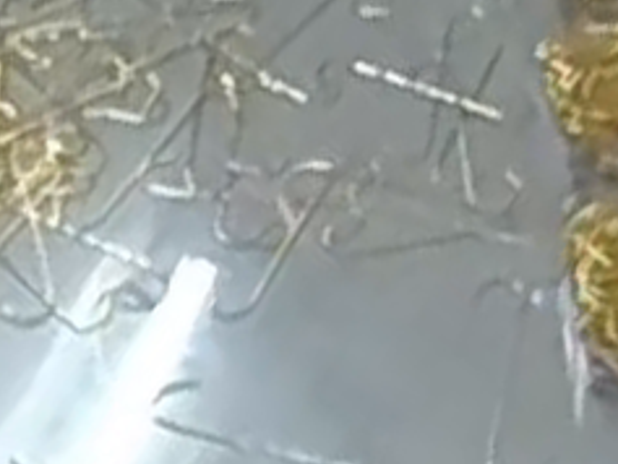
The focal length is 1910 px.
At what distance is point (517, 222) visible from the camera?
0.489m

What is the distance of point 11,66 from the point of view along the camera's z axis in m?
0.562

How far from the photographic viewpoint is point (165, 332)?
0.480 meters

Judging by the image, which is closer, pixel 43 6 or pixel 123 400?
pixel 123 400

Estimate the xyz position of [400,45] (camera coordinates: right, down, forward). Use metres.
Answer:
(0.026, -0.054, 0.553)

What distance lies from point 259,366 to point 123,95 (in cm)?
11.6

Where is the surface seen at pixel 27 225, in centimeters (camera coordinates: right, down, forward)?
(-7.3, -0.2, 51.5)

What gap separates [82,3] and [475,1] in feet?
0.387

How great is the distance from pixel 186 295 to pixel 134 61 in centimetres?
9.9

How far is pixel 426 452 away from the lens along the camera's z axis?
0.444 m

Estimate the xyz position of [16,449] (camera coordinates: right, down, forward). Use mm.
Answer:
(-68, 51, 461)

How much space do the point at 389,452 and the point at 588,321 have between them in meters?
0.056

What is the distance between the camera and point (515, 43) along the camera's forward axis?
542 millimetres

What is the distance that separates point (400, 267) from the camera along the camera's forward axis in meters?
0.493

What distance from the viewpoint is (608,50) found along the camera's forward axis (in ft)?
1.672

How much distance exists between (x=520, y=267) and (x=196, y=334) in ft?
0.268

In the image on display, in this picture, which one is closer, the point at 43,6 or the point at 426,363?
the point at 426,363

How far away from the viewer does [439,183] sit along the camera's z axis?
0.512m

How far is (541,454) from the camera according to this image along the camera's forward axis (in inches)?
17.30
